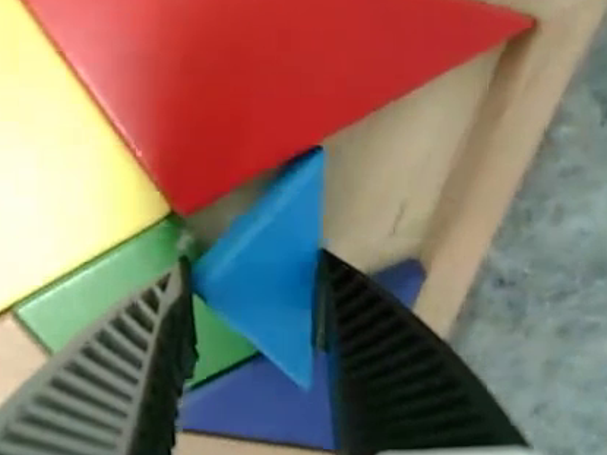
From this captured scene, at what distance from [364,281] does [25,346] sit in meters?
0.08

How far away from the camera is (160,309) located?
0.11m

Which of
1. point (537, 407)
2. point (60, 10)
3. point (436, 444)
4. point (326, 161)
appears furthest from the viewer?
point (537, 407)

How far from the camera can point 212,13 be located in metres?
0.11

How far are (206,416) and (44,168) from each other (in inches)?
2.80

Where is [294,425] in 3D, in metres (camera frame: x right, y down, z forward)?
(-0.002, 0.048, 0.162)

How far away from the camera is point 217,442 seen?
0.16 m

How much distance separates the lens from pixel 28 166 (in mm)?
128

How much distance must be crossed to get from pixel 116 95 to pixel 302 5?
3.7 centimetres

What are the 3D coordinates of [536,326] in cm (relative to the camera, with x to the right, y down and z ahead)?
(5.0, 2.1, 14.7)

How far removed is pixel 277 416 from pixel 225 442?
1.5cm

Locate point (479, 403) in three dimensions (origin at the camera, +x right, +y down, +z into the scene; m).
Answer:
(0.023, 0.023, 0.089)

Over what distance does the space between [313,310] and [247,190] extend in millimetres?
28

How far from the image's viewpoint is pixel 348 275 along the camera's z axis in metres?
0.12

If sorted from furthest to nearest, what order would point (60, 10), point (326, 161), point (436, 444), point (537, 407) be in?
point (537, 407) > point (326, 161) > point (60, 10) > point (436, 444)

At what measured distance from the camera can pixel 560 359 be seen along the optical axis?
15.2 centimetres

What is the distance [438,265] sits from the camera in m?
0.14

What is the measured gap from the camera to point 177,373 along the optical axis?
0.357 ft

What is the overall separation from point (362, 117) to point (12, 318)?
8.9cm

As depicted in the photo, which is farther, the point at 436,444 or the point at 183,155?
the point at 183,155

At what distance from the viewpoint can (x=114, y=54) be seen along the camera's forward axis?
113mm

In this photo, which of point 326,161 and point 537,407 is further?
point 537,407
